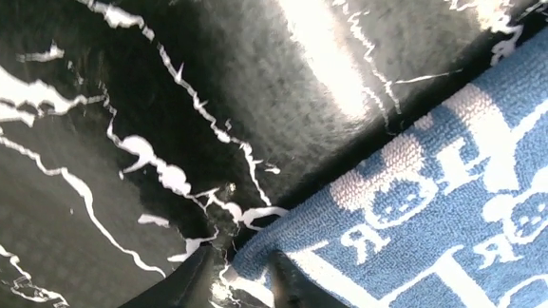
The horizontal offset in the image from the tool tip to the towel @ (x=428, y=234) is 7.1 centimetres to the right.
